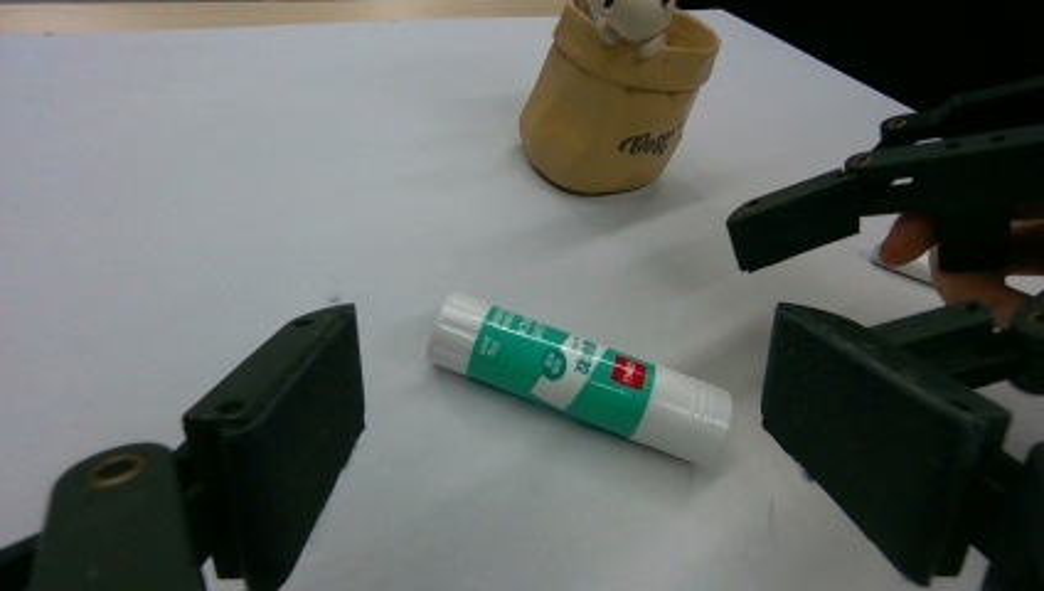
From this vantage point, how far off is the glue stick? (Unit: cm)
16.4 cm

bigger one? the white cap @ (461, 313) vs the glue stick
the glue stick

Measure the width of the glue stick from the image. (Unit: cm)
2.2 cm

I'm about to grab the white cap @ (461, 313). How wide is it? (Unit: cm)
1.3 cm

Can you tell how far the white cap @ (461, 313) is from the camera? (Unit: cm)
17.1 cm

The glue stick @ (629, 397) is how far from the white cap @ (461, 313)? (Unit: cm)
5.8 cm

